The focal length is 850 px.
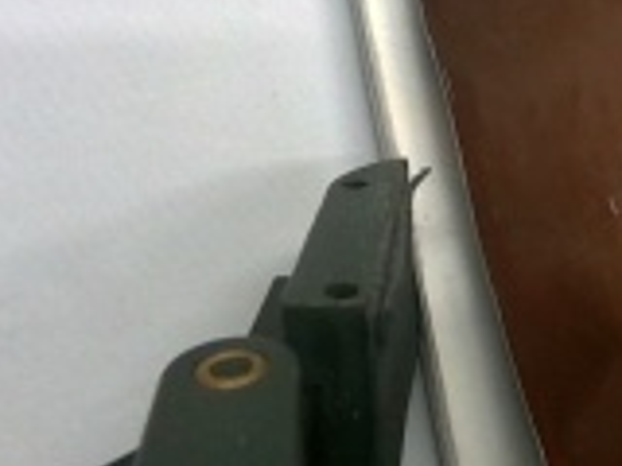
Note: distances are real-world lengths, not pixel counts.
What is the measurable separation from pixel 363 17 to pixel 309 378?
0.070 metres

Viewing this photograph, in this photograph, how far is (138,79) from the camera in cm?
11.8

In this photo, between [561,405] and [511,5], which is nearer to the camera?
[561,405]

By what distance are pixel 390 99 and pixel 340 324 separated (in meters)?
0.056

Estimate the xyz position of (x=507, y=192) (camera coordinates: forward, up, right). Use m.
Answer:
(0.118, 0.006, 0.028)

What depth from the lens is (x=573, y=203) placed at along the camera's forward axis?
0.120 m

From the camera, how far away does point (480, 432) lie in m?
0.104

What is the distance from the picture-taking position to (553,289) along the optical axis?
114 mm

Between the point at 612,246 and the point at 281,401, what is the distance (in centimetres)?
7.1

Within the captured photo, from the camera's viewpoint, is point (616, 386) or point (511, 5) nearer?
point (616, 386)

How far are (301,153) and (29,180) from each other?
0.111ft

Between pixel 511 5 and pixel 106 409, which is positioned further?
pixel 511 5

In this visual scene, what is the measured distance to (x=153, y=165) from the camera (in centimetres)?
11.4

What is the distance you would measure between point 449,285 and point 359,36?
1.64 inches

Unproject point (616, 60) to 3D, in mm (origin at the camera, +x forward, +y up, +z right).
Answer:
(133, 29, 51)

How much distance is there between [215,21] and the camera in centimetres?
12.4

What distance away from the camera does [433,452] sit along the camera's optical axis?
0.106 metres

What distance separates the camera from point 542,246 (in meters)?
0.116

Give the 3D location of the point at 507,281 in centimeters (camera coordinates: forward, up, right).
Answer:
(11.2, -0.7, 2.7)

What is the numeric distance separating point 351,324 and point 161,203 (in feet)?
0.157

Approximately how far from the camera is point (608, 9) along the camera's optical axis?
0.451ft
